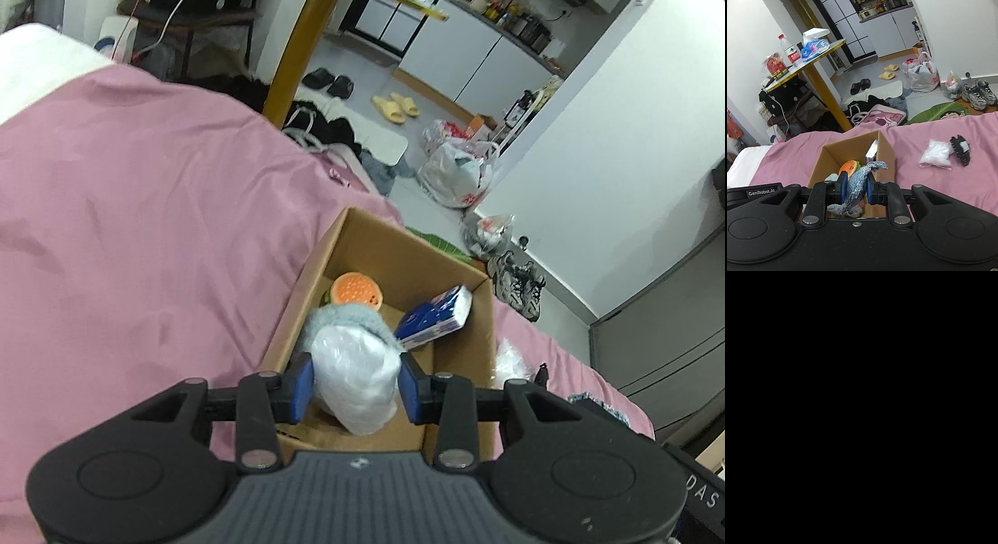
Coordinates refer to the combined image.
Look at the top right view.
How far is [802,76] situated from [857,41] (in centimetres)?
187.4

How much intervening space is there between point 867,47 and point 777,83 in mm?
2496

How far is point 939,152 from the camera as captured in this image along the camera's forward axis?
0.281 meters

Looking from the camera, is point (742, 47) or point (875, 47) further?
point (875, 47)

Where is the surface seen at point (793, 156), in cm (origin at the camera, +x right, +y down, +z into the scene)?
(-26.6, 8.1, 54.9)

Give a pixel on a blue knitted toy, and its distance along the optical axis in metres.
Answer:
(858, 181), 0.123 metres

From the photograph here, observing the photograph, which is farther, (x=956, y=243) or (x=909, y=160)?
(x=909, y=160)

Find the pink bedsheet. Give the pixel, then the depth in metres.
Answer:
(972, 184), 0.229 metres

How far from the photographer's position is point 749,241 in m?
0.033

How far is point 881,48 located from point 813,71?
1713 millimetres

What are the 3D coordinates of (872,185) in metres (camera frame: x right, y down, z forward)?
(0.007, 0.034, 0.102)

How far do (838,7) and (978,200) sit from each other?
10.254 feet

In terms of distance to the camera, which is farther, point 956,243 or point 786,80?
point 786,80

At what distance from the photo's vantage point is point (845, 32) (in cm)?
245.6

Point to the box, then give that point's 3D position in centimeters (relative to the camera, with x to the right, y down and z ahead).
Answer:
[886,150], at (4.7, 2.8, 30.2)

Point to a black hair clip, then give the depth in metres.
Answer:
(961, 150), 0.258 metres

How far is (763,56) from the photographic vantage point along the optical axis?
121.8 centimetres

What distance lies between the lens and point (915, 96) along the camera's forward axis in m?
1.272

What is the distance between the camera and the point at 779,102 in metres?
1.115

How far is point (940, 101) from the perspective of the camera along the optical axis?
109.7 centimetres

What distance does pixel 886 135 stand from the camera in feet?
1.356
